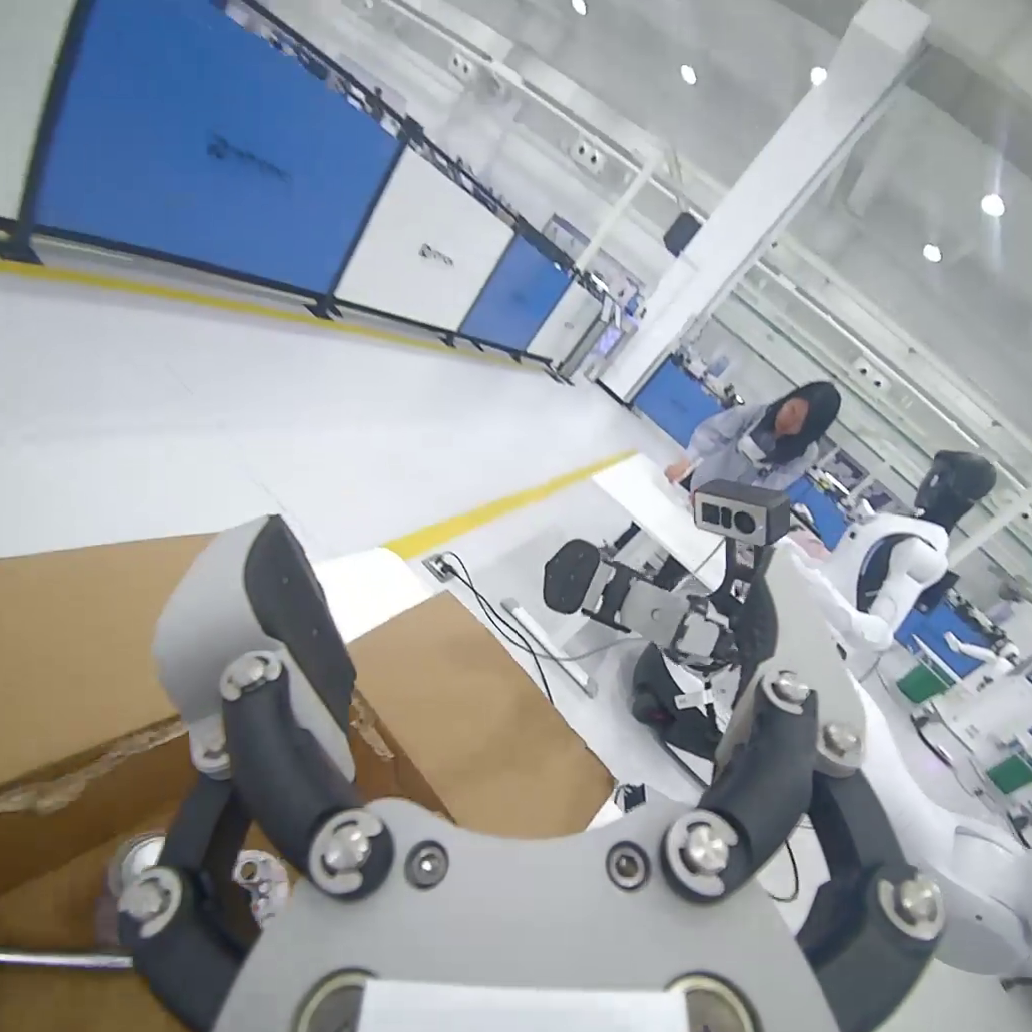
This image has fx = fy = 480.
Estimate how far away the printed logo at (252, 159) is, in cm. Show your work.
True size ≈ 30.2 cm
Opposite edges: (208, 144), (282, 169)
Apparent size = sqrt((282 - 208)^2 + (169 - 144)^2) = 78 px
Distance from the camera = focal length * true size / apparent size = 480 * 30.2 / 78 = 185.8 cm
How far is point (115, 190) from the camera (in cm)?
164.8
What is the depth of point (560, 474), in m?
3.387
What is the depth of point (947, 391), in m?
7.271
